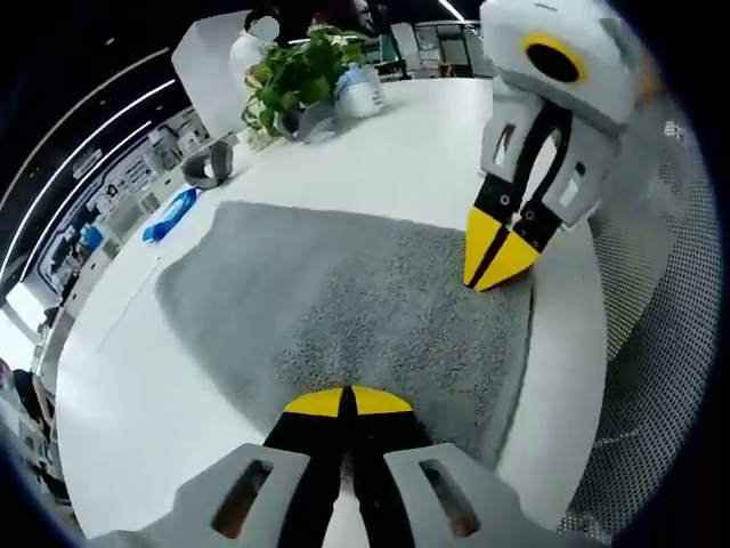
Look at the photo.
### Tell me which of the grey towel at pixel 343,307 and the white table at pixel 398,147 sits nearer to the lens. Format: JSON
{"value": "grey towel"}

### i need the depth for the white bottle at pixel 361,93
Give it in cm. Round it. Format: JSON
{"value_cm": 46}

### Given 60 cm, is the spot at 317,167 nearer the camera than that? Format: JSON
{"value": true}

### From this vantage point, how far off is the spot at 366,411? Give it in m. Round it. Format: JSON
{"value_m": 0.08}

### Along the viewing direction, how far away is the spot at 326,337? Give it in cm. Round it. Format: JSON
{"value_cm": 14}

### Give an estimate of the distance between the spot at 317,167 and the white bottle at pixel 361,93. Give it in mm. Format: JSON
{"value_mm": 301}

